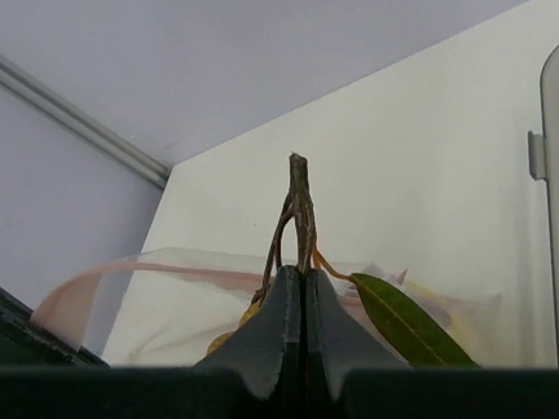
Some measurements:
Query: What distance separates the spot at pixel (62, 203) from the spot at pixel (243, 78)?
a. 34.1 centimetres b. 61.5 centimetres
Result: a. 34.1 centimetres
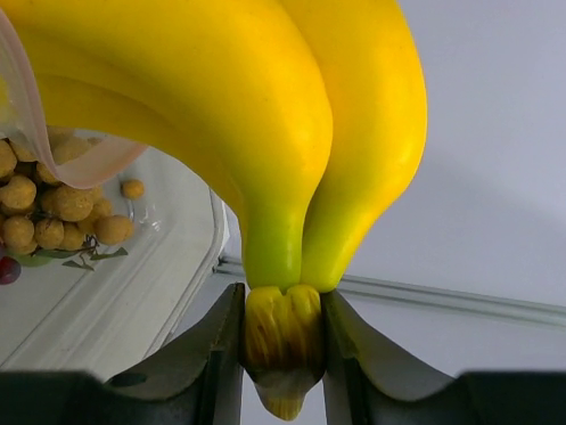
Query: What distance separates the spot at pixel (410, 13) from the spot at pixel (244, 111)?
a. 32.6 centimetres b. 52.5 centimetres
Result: b. 52.5 centimetres
